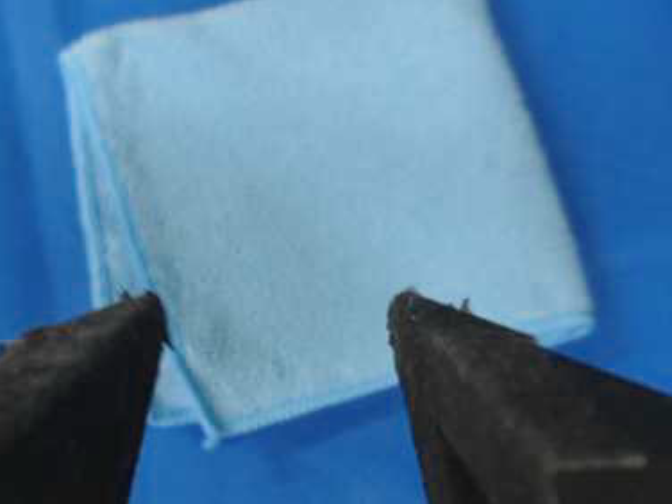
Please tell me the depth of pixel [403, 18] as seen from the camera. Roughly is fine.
Around 40cm.
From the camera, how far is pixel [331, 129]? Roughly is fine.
I'd estimate 39cm.
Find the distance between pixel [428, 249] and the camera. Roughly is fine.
Maybe 37cm.
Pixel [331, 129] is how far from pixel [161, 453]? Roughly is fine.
About 12cm, straight-line.
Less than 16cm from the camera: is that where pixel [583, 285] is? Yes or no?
no
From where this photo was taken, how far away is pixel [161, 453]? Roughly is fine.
Maybe 37cm.
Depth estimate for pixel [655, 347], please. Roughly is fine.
The camera is 37cm from pixel [655, 347].
